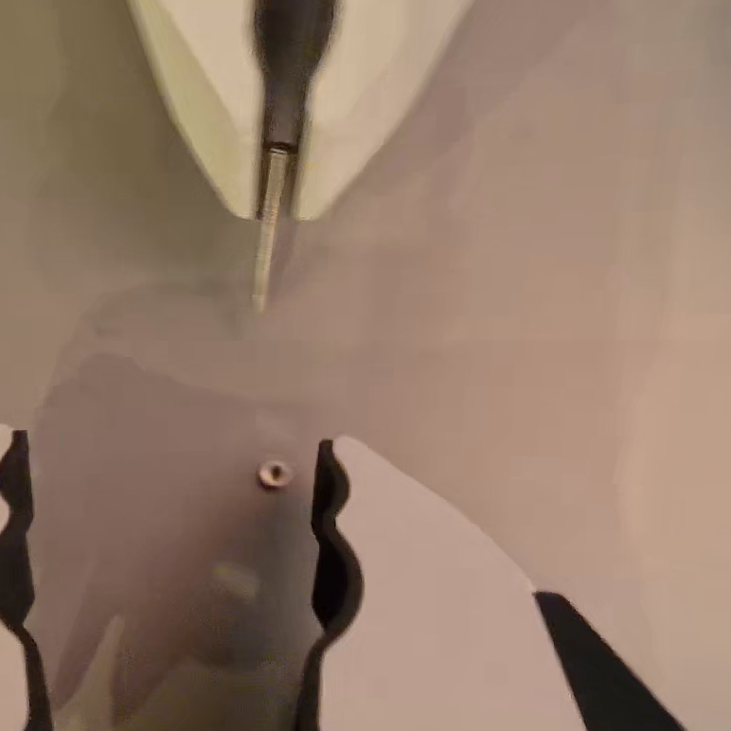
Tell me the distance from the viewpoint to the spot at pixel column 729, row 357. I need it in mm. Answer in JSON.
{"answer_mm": 184}
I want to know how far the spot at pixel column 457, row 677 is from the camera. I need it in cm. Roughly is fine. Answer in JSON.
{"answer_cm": 8}
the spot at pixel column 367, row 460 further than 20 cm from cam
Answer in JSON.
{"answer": false}
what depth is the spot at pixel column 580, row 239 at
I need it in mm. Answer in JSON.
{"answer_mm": 188}
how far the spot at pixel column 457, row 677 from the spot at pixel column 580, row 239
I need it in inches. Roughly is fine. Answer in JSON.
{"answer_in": 5}
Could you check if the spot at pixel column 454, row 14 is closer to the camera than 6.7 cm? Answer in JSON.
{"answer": false}
